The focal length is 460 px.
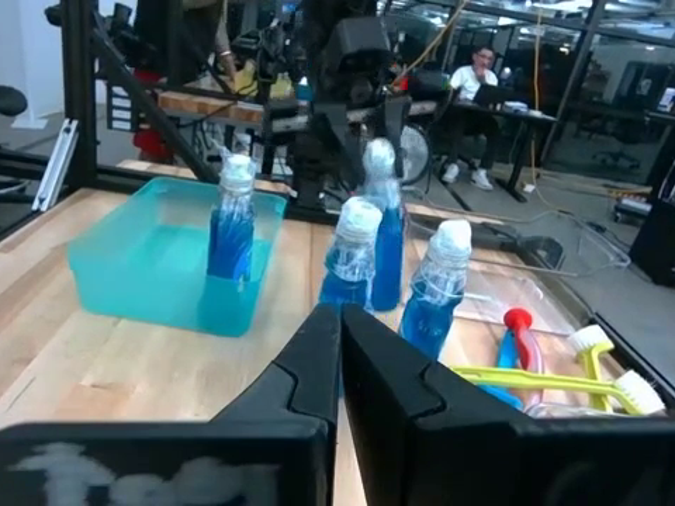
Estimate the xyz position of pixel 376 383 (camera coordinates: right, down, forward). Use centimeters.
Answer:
(0.6, 2.2, 7.7)

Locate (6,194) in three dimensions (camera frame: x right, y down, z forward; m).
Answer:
(-1.779, -0.314, 2.326)

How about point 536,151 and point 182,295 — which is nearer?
point 182,295

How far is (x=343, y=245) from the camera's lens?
1.153 feet

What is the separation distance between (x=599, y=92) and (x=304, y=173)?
4.524m

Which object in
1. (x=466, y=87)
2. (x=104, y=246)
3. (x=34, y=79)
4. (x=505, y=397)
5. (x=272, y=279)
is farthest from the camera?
(x=466, y=87)

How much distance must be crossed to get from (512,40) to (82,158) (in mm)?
4203

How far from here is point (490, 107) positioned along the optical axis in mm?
3999

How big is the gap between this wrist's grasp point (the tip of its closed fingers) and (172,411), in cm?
29.0

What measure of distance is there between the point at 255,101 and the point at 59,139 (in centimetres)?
110.8

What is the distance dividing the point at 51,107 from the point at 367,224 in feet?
13.639

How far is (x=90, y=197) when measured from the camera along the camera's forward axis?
2.223ft

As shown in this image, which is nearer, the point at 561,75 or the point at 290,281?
the point at 290,281

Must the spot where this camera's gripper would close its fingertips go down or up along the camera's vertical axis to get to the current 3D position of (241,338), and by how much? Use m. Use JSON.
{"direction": "down", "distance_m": 0.065}

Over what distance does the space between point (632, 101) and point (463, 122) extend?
60.45 inches

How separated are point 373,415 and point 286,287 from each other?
47.5 centimetres

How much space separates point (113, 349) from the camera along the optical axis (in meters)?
0.392

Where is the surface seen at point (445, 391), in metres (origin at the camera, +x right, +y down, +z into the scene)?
(0.015, 0.020, 0.068)

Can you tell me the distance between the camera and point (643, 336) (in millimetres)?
2482

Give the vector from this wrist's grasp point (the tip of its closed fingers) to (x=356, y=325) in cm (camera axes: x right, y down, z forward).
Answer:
(0.1, -0.4, -1.6)

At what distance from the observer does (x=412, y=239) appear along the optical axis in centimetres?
75.7

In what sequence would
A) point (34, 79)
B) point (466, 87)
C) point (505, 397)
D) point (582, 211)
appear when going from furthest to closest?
point (582, 211) → point (466, 87) → point (34, 79) → point (505, 397)

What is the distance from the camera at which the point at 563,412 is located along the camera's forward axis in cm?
43.0

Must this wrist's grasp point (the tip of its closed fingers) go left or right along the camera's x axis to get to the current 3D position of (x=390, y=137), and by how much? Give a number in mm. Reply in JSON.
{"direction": "right", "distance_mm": 44}

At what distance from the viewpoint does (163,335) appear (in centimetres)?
42.5

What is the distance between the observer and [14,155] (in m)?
0.719

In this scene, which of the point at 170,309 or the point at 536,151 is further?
the point at 536,151
